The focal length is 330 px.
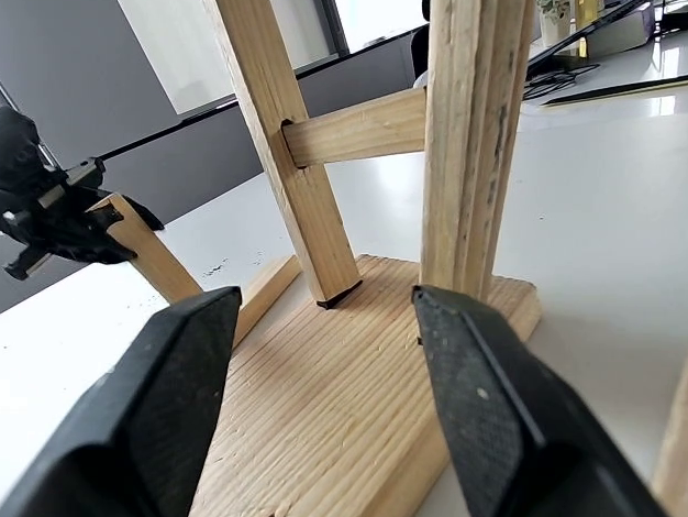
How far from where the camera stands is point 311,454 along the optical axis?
0.456ft

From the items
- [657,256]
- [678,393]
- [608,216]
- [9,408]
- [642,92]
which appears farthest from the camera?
[642,92]

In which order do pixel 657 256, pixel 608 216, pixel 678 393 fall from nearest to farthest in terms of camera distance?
1. pixel 678 393
2. pixel 657 256
3. pixel 608 216

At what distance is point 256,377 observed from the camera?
192 millimetres

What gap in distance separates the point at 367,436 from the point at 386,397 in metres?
0.02

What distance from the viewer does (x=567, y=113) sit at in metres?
0.47

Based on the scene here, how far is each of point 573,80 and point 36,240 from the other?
77.6 cm

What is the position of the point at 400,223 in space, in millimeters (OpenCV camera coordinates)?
(60, -36, 358)

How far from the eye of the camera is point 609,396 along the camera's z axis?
14.1 cm

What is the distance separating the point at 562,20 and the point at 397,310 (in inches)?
47.31

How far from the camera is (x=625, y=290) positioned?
185 millimetres

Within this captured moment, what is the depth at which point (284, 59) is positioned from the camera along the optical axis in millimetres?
204

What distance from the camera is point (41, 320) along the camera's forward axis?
0.51 metres

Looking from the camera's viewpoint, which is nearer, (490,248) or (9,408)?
(490,248)

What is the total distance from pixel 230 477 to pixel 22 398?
1.067ft

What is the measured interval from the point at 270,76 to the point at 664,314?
0.796ft

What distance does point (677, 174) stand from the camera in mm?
263

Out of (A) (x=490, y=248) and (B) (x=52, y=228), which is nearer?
(A) (x=490, y=248)

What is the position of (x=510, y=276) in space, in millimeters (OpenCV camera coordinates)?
(112, 12, 227)

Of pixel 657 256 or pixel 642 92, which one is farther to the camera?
pixel 642 92

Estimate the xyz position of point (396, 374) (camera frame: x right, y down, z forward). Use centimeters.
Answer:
(2.5, 5.7, 16.1)

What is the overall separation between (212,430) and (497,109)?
0.13m

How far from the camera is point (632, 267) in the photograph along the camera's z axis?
19.7 centimetres
